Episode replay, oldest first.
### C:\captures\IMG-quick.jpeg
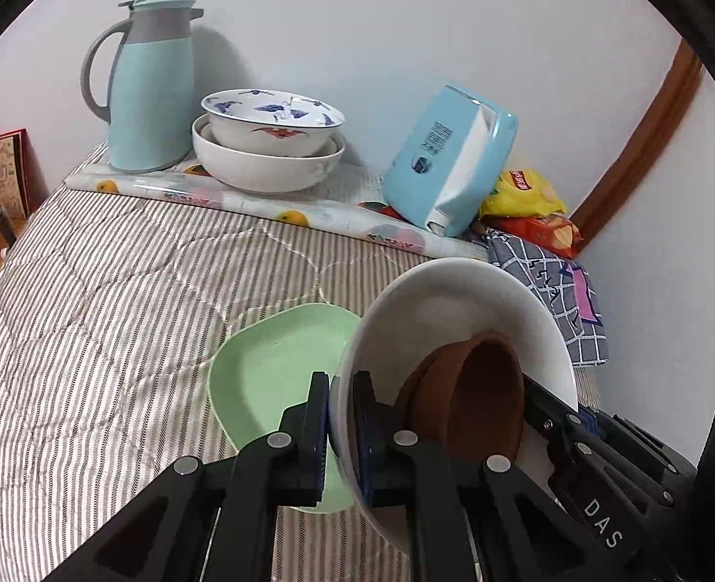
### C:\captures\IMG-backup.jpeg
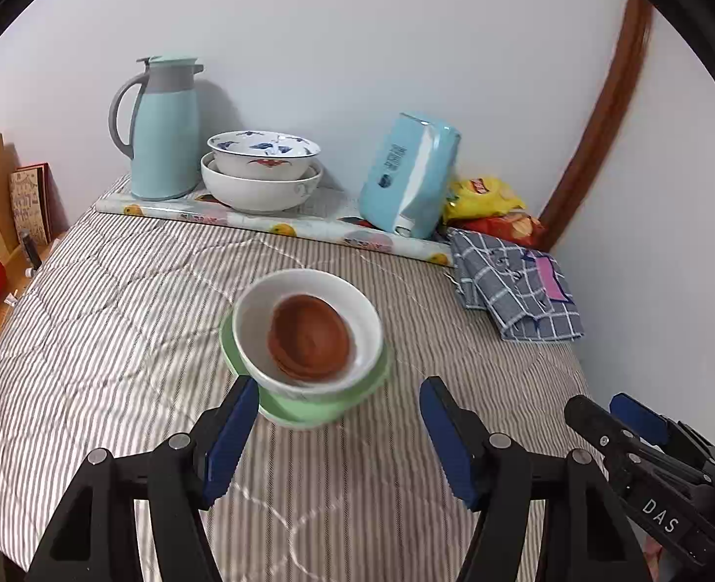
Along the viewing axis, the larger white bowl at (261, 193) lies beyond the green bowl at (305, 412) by 16 centimeters.
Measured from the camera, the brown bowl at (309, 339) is 25 centimeters away.
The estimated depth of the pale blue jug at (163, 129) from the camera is 34 centimeters.
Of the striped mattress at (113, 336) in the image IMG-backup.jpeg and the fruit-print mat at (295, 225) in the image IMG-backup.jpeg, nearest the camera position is the striped mattress.
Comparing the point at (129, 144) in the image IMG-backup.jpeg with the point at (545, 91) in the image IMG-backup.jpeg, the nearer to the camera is the point at (129, 144) in the image IMG-backup.jpeg.
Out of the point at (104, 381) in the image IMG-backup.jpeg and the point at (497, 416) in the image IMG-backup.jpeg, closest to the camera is the point at (104, 381) in the image IMG-backup.jpeg.
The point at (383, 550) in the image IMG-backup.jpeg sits 18 centimeters from the camera.
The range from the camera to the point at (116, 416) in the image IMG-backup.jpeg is 19 centimeters.
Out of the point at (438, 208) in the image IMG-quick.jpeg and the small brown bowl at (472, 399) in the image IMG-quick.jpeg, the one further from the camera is the point at (438, 208) in the image IMG-quick.jpeg.
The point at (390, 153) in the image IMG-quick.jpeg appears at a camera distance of 48 centimeters.
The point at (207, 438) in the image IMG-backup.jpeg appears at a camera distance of 7 centimeters.
